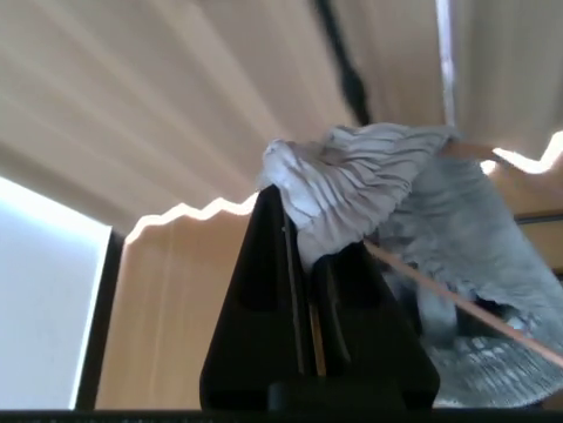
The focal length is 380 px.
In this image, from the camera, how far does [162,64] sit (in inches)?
33.31

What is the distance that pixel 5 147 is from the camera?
1134 millimetres

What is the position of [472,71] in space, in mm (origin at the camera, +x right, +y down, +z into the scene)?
(410, -303, 839)

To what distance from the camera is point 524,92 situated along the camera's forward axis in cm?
90.4

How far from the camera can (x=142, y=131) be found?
1076 millimetres

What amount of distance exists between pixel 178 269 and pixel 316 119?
3.050 ft

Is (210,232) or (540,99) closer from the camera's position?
(540,99)

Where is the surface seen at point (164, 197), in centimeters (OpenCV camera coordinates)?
(-46.3, -5.4, 149.4)

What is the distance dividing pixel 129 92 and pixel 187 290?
89.0cm

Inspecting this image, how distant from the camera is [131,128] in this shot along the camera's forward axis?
3.489ft

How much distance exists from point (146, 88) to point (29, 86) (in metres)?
0.288

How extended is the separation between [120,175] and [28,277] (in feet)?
1.705

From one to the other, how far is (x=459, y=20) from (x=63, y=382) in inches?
68.97

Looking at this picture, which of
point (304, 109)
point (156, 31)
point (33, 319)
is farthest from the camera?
point (33, 319)

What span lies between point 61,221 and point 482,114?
4.935ft

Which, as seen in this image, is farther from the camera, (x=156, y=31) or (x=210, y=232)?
(x=210, y=232)

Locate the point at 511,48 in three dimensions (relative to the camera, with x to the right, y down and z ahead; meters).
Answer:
(0.472, -0.334, 0.798)

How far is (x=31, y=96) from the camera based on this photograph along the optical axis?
94.0cm

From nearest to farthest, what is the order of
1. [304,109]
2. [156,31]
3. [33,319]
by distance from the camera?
[156,31], [304,109], [33,319]

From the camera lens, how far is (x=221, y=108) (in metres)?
0.993

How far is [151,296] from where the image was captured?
5.327 ft

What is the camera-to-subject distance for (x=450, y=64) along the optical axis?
812mm

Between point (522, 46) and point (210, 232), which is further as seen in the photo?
point (210, 232)
